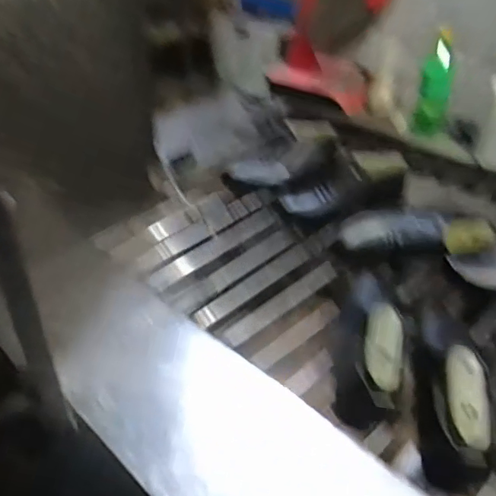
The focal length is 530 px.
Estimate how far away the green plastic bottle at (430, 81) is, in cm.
129.5
